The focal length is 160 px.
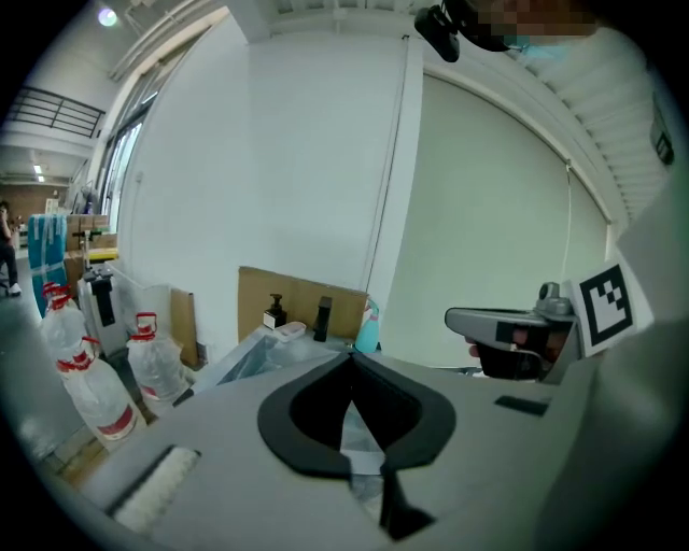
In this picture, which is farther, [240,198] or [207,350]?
[207,350]

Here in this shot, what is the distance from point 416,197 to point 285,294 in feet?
2.618

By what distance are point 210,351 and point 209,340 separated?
3.13 inches

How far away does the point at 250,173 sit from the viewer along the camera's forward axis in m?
0.618

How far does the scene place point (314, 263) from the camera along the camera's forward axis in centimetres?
67.3

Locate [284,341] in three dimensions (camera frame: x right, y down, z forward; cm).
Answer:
(-22.1, 24.6, 54.5)

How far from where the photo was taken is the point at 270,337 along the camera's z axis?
0.555 m

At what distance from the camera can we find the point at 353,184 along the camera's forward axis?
0.619 meters

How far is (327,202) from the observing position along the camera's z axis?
634 millimetres

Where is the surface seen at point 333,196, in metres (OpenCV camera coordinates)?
(-0.052, -0.320, 0.629)

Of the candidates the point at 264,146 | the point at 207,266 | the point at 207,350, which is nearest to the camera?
the point at 264,146

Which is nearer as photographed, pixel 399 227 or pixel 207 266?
pixel 399 227

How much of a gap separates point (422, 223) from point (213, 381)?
1030 millimetres

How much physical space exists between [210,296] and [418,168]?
1.304 metres

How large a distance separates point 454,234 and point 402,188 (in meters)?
0.434

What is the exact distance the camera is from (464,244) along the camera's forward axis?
0.789m

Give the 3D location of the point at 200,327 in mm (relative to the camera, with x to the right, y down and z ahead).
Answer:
(-865, 321, 754)

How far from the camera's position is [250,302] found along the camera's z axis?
693 mm

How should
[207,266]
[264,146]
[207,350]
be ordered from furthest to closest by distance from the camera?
[207,350]
[207,266]
[264,146]

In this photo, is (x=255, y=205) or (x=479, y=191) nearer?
(x=255, y=205)

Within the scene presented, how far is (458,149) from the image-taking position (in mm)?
696

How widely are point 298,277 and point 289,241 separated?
0.518 ft

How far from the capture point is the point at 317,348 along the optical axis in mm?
552
